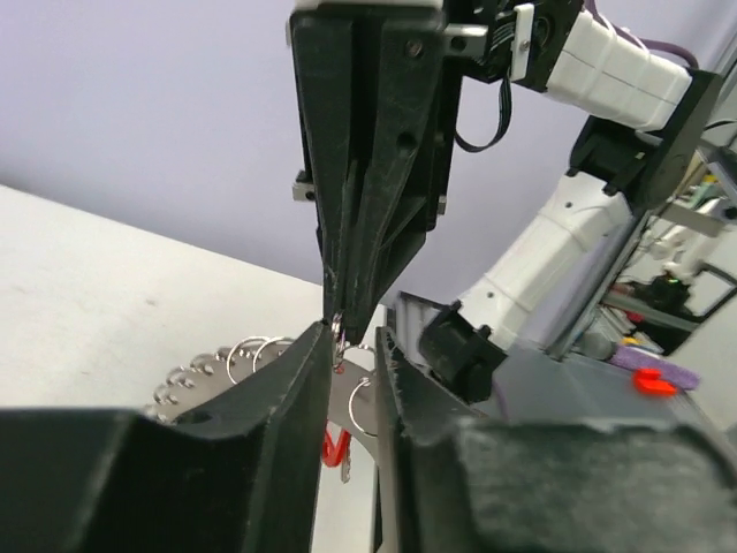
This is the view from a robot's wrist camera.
- Is it the spot at pixel 22,398 or the spot at pixel 378,180 that's closer to the camera?
A: the spot at pixel 22,398
B: the spot at pixel 378,180
- B
- Which is farther out, the spot at pixel 381,525 or the spot at pixel 191,313?
A: the spot at pixel 191,313
B: the spot at pixel 381,525
- A
- The spot at pixel 294,121 or the spot at pixel 648,88: which one is nearer the camera?
A: the spot at pixel 648,88
B: the spot at pixel 294,121
- A
- Depth of the spot at pixel 240,392 from the viewer?
A: 1.8 inches
B: 3.5 inches
C: 0.9 inches
- B
